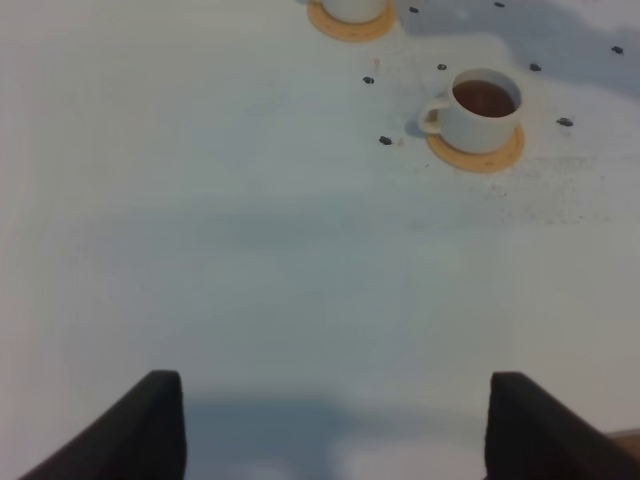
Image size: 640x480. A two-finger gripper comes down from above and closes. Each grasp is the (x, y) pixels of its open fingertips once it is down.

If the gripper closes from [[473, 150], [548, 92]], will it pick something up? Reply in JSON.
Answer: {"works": false, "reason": "finger_hits_object"}

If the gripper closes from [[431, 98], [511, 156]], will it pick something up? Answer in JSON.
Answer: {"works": true}

